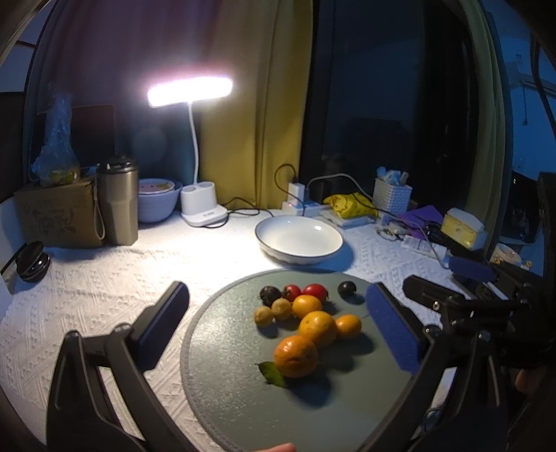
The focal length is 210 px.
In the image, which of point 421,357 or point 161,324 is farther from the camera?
point 161,324

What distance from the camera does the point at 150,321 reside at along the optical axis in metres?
0.070

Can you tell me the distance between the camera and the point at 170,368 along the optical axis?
6.40 inches

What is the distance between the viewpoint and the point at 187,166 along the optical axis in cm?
47.2

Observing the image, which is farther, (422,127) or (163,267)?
(422,127)

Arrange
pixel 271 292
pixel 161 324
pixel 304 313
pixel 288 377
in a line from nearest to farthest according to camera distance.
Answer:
pixel 161 324, pixel 288 377, pixel 304 313, pixel 271 292

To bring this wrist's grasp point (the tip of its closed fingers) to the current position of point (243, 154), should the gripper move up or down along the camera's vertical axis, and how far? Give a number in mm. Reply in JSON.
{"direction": "up", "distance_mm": 210}

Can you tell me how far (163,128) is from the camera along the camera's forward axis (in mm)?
448

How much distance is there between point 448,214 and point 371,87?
0.521 m

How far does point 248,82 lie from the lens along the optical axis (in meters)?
0.402

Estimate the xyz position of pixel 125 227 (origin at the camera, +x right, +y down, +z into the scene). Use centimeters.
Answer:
(-28.3, 0.6, 33.0)

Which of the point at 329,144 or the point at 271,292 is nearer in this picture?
the point at 271,292

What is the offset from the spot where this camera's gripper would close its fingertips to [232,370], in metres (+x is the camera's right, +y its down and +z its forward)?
(-0.044, 0.113, 0.046)

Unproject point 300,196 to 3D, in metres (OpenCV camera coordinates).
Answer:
(0.067, -0.077, 0.576)

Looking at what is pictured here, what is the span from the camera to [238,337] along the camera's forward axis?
0.715 feet

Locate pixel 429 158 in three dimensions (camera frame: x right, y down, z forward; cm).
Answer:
(81.8, -35.7, 88.2)

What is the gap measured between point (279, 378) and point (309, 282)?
175 millimetres

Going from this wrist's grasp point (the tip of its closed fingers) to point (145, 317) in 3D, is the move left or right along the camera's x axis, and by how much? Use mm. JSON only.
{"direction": "left", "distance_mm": 55}

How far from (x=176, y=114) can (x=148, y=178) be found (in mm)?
193

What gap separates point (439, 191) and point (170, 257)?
4.101 ft

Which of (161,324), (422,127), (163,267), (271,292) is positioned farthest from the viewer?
(422,127)

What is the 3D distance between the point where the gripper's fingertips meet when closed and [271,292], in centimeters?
14.5

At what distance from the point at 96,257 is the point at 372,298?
0.429 metres

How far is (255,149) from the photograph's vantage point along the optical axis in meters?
0.524

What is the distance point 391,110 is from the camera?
685 mm

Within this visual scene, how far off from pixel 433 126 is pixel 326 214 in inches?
36.02

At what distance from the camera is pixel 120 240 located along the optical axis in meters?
0.327
